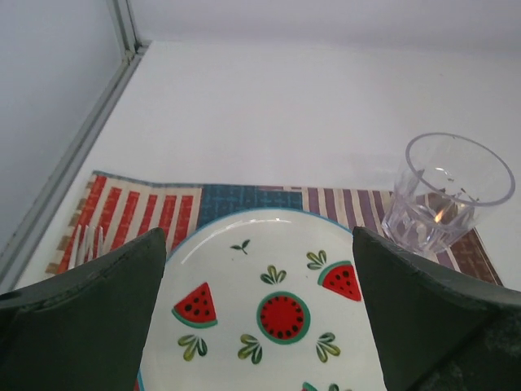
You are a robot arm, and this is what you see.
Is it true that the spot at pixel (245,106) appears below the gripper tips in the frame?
No.

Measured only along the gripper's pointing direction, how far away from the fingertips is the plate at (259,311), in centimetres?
0.9 cm.

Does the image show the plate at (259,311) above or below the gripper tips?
Below.

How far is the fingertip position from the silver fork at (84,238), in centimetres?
20.9 cm.

